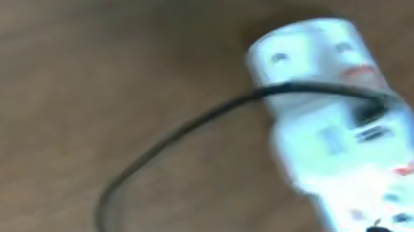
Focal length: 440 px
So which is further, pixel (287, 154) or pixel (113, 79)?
Pixel (113, 79) is the more distant one.
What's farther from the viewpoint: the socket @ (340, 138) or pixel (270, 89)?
Looks like pixel (270, 89).
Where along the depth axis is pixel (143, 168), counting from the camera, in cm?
That's 31.2 cm.
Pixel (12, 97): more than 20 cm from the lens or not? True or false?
True.
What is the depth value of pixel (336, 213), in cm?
It's 28.5 cm away.
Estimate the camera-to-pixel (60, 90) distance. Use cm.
32.3 cm, roughly.
